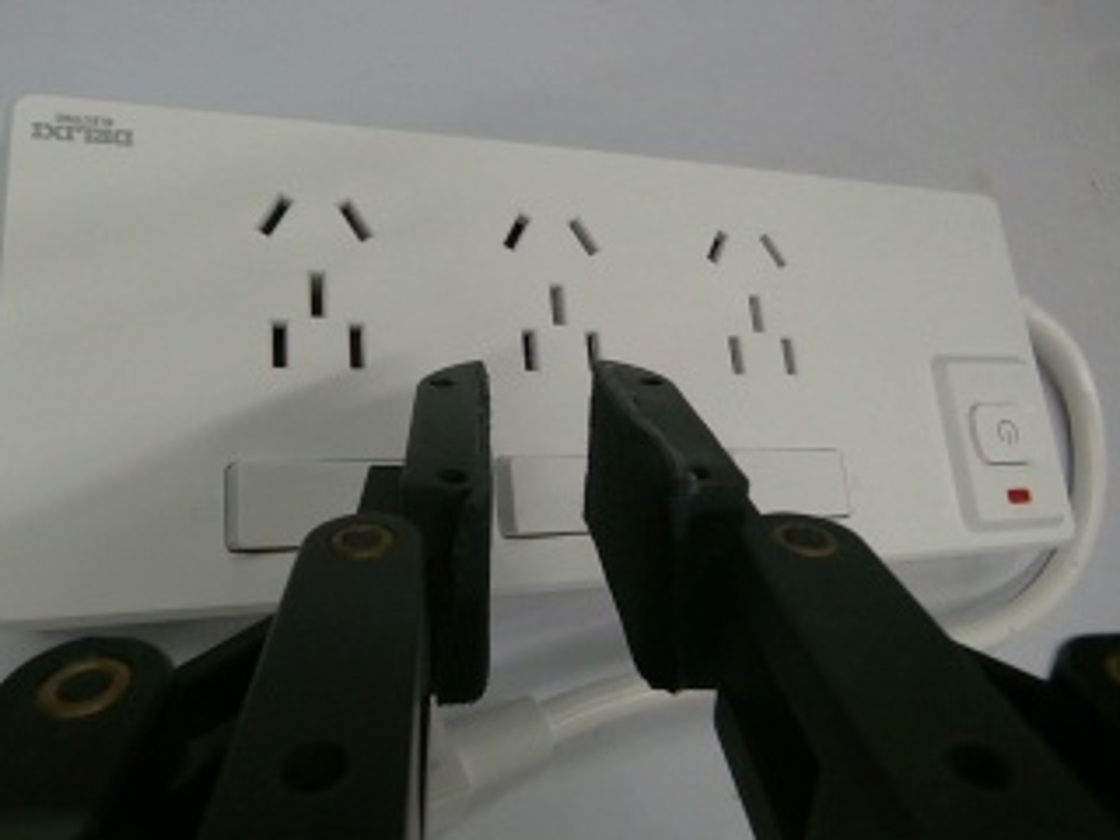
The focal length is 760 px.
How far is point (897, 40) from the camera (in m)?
0.22
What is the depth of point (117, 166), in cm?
12.4
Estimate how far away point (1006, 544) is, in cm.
16.0
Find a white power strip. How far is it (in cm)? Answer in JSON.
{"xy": [260, 264], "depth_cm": 12.8}
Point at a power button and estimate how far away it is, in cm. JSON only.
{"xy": [1002, 428], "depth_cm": 16.5}
